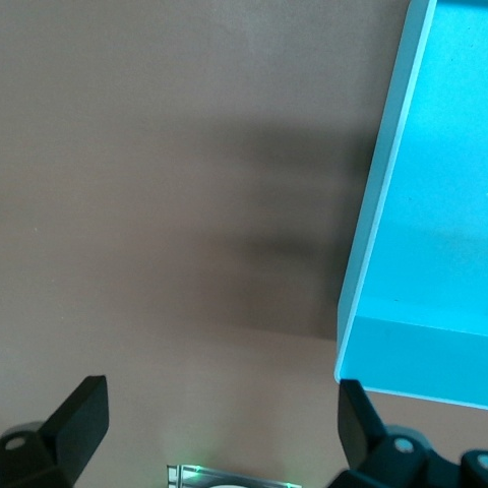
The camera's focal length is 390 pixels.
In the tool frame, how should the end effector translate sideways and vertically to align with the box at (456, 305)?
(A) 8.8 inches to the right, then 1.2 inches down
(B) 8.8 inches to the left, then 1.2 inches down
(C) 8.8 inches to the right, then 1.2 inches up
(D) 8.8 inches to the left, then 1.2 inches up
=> A
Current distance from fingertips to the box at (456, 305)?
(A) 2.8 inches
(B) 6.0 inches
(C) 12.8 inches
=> C
